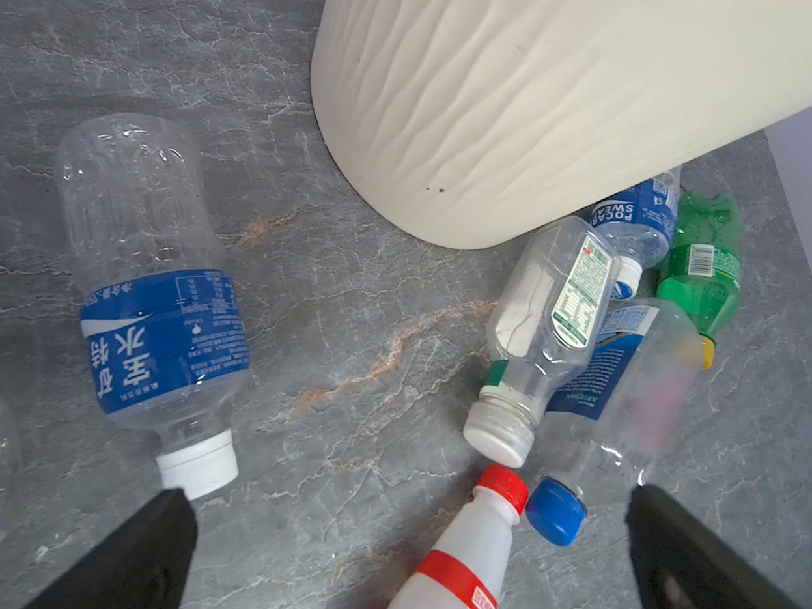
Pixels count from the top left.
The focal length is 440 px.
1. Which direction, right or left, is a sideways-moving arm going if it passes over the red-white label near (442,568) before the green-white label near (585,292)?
right
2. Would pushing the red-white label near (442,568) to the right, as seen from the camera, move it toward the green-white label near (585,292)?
yes
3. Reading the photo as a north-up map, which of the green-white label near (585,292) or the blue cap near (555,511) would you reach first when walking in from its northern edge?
the green-white label
